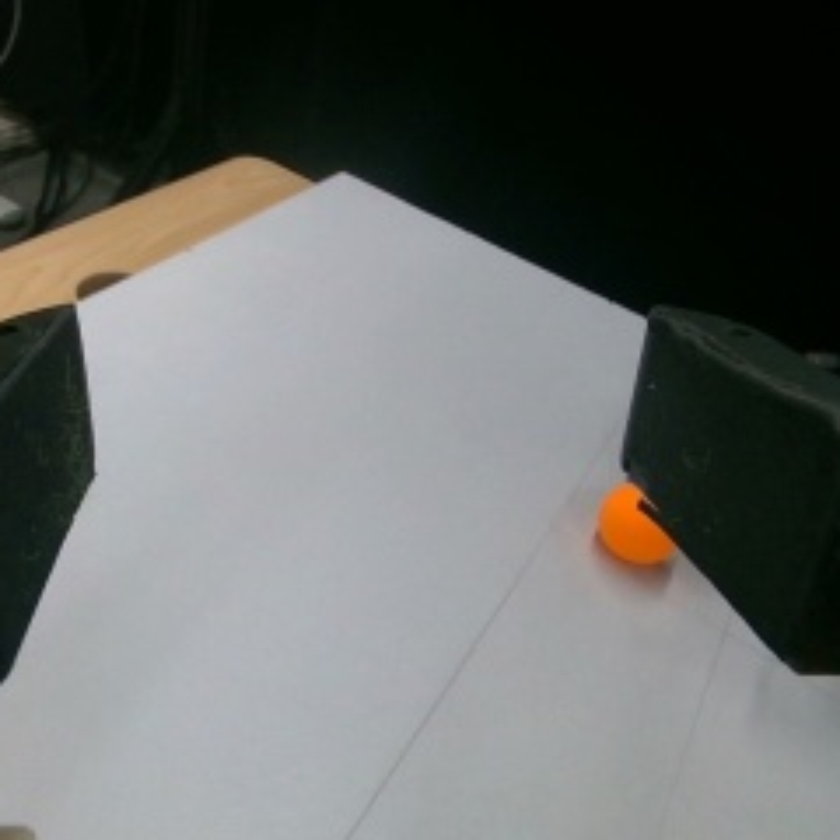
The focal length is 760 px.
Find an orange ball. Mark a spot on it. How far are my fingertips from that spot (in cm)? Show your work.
Where the fingertips would meet: at (344, 387), depth ≈ 10.8 cm
Orange ball: at (635, 551), depth ≈ 36.7 cm
Forward = object depth - fingertip depth = 36.7 - 10.8 = 25.9 cm
Right of the fingertips ≈ 15.3 cm
Down from the fingertips ≈ 6.8 cm
Straight-line distance = √(forward² + right² + down²) = √(25.9² + 15.3² + 6.8²) = 30.8 cm
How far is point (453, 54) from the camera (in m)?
1.262
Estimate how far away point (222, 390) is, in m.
0.425
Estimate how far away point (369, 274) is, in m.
0.545
